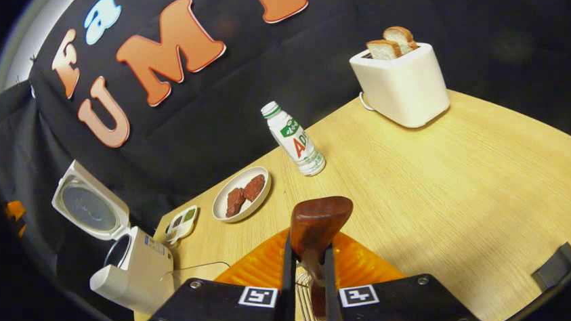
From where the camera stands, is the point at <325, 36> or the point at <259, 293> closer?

The point at <259, 293>.

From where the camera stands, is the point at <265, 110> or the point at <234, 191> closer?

The point at <265, 110>.

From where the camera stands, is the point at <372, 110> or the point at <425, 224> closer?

The point at <425, 224>.

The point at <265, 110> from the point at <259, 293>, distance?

394 mm.

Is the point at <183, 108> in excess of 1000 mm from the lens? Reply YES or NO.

NO.

